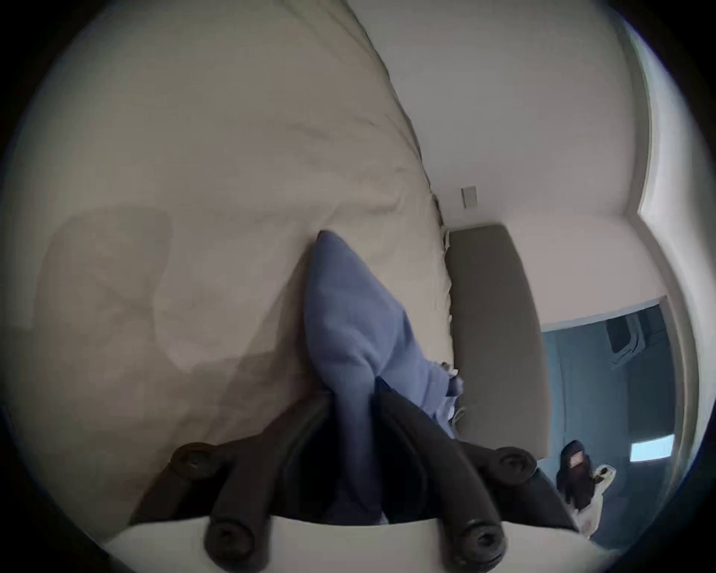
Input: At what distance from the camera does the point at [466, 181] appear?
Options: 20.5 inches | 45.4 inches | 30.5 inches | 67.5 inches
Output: 45.4 inches
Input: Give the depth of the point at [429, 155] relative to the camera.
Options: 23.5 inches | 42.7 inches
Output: 42.7 inches
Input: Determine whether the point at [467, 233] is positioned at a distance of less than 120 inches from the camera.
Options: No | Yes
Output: Yes
